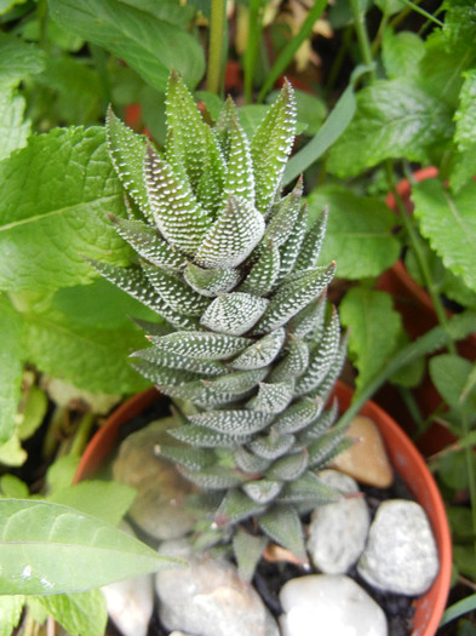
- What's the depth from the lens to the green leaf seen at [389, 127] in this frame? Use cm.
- roughly 31.1 cm
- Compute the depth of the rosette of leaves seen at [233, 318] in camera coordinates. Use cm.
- roughly 23.7 cm
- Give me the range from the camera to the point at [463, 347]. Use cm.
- roughly 37.3 cm
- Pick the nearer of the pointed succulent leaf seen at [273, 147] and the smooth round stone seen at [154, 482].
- the pointed succulent leaf
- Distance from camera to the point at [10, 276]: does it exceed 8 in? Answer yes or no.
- yes
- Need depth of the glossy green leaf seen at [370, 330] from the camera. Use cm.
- roughly 33.5 cm
